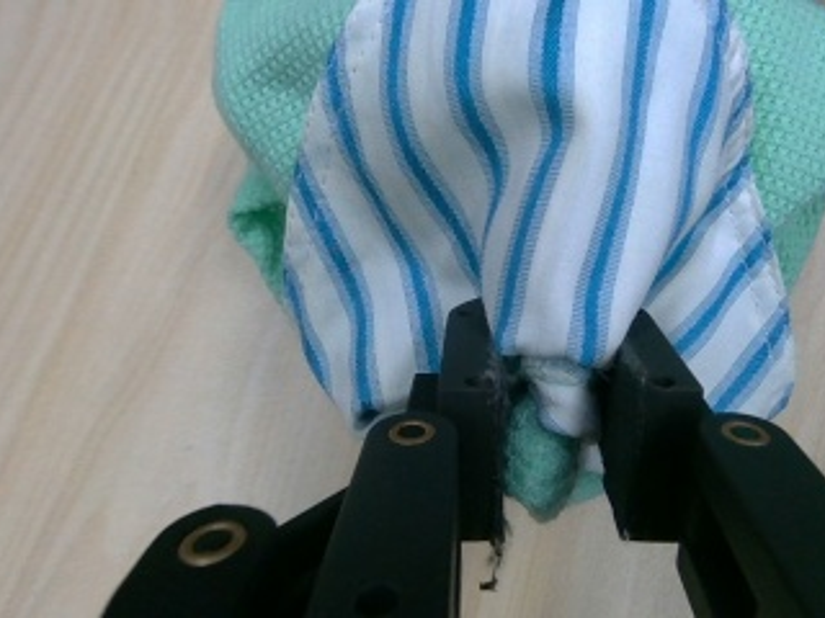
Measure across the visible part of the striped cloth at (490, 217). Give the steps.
Physical size ≈ 8.5 cm
Endpoints: (287, 217), (761, 217)
Size in the image = 761 - 287 = 474 px
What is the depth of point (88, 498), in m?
0.16
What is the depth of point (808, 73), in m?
0.10
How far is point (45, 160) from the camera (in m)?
0.18
